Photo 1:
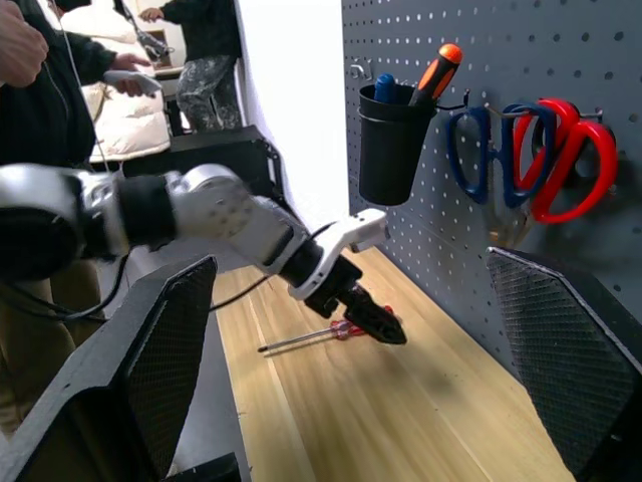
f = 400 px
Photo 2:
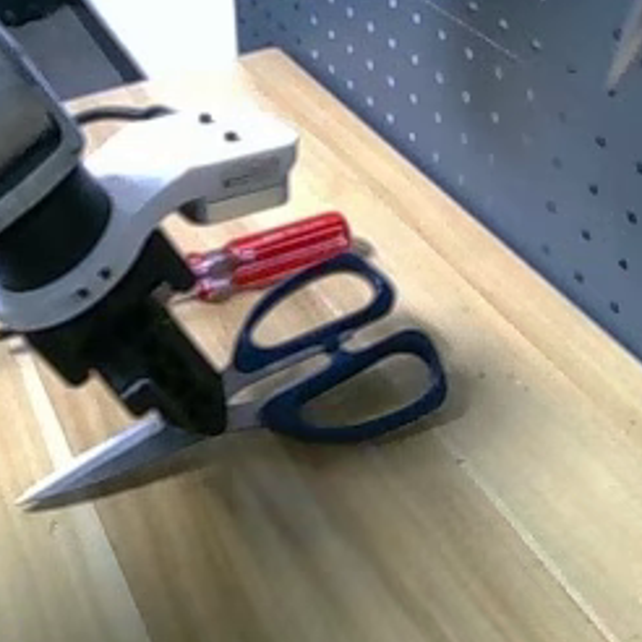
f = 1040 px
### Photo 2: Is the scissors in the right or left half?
Left

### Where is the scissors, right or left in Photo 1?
Right

